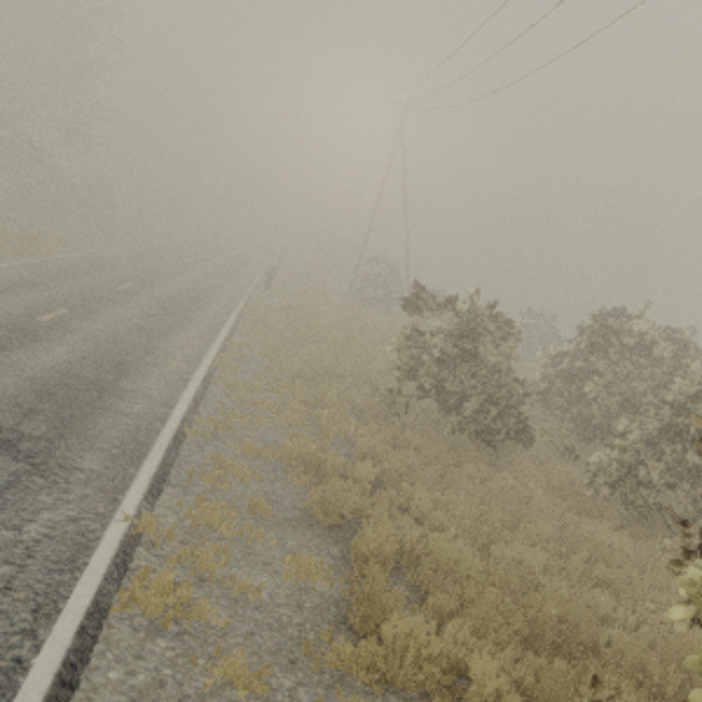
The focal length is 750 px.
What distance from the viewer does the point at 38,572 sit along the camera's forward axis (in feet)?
22.9

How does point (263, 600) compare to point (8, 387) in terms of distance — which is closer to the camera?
point (263, 600)

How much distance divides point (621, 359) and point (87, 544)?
11.6 metres

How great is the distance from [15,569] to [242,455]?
521 cm

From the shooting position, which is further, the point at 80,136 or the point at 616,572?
the point at 80,136

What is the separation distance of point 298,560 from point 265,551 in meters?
0.47

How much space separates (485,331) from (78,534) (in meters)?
9.53

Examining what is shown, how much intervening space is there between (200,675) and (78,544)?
6.39 feet

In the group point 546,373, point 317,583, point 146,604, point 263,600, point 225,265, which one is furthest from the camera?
point 225,265

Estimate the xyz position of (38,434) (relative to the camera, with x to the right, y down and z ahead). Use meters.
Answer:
(-3.99, 0.98, 9.97)

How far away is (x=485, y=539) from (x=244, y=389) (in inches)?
266

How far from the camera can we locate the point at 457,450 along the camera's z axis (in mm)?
14858

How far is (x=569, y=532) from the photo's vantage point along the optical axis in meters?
11.9

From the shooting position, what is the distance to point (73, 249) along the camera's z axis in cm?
3392

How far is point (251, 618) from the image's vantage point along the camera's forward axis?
7.52m

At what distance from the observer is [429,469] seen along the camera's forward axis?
12.4 metres

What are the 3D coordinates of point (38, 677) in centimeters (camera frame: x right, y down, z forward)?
(-217, 220, 574)

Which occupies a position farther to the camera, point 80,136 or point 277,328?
point 80,136

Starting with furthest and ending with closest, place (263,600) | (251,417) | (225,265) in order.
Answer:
(225,265) → (251,417) → (263,600)

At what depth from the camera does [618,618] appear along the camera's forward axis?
30.9 feet

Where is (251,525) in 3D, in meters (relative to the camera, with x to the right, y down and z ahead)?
(-1.16, 1.96, 9.34)

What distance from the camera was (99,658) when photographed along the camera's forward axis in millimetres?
6325

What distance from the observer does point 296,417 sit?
1422 cm
